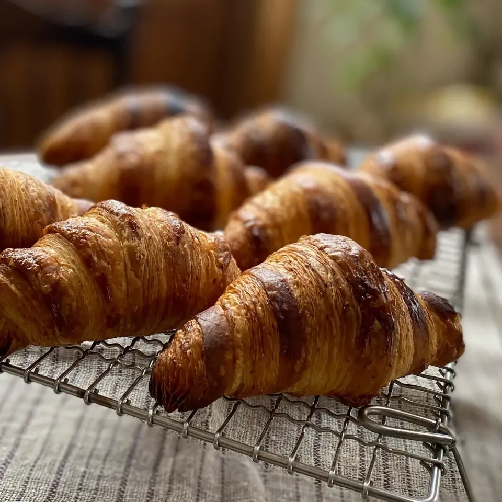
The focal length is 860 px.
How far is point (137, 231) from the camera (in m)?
0.393
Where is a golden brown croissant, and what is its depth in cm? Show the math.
Location: (306, 330)
Edge pixels: (155, 364), (450, 307)
Apparent size = √((450 - 155)² + (364 - 307)²) = 300 px
Actual size ≈ 13.0 cm
Distance = focal length × actual size / apparent size = 860 × 13.0 / 300 = 37.3 cm
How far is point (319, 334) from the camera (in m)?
0.372
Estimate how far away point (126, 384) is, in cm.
38.6
